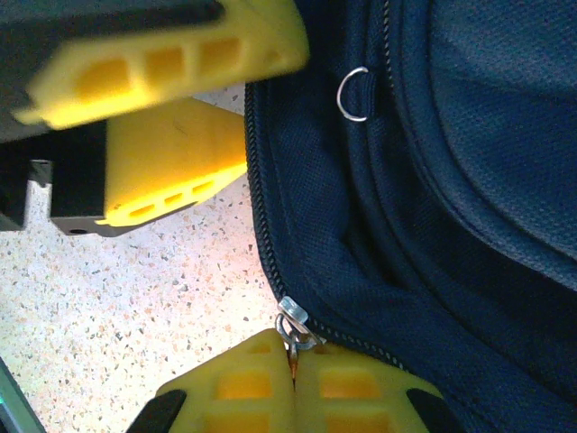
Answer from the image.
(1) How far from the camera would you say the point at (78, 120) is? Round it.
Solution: around 6 cm
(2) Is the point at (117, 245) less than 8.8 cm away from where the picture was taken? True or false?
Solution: false
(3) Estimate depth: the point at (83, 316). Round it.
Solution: around 22 cm
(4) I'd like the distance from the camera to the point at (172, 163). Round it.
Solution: around 12 cm
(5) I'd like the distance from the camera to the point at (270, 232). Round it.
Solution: around 9 cm
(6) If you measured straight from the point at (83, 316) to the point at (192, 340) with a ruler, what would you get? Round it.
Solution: around 8 cm
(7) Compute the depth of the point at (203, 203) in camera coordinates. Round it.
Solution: around 19 cm
